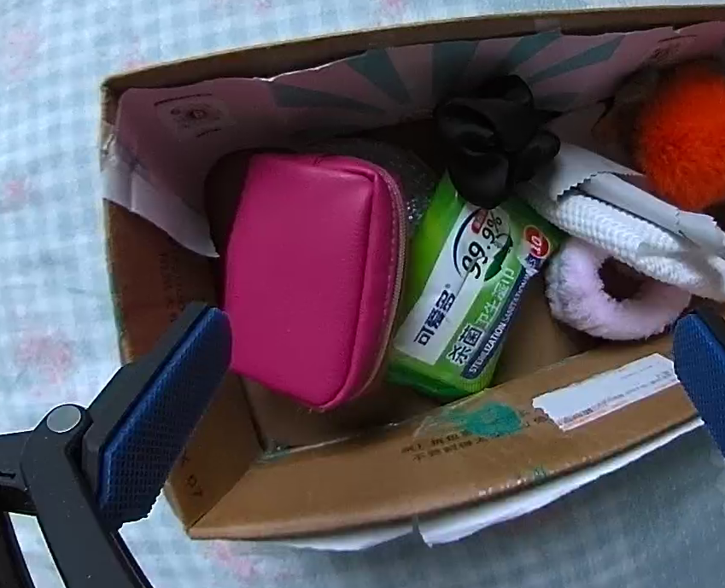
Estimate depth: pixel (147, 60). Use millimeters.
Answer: About 274 millimeters
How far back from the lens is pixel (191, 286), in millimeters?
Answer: About 232 millimeters
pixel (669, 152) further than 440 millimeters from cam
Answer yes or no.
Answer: No
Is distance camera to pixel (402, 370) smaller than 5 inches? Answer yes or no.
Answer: No
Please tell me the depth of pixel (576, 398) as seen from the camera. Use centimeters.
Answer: About 21.5 centimeters
